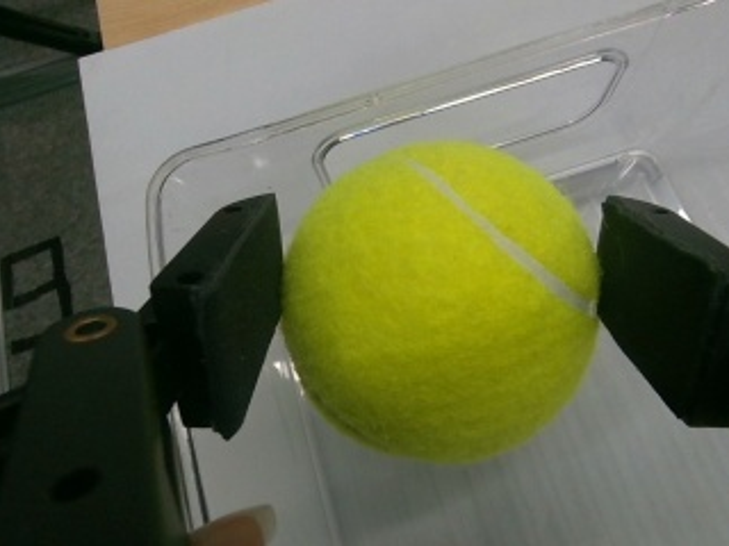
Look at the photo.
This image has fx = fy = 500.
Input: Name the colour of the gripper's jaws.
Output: black
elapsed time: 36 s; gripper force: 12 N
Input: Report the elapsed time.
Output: 36 s
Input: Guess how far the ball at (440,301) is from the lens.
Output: It's about 8.7 centimeters away.
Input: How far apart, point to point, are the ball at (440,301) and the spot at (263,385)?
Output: Somewhere around 10.2 centimeters.
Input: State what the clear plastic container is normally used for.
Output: holding or storing things
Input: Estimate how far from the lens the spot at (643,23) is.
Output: Close to 11.4 centimeters.
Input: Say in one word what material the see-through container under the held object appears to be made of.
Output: plastic
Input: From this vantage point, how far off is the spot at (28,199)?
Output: 107.5 centimeters from the camera.
